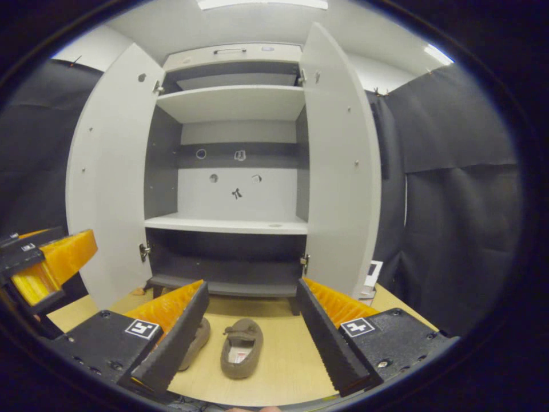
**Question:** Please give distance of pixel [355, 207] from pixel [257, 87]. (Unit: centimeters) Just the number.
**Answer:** 46.6

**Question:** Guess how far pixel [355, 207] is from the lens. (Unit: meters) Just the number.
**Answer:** 0.243

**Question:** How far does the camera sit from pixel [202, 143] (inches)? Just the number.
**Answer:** 27.1

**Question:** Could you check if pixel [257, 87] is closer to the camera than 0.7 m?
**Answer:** yes

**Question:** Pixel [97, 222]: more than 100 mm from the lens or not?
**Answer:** yes

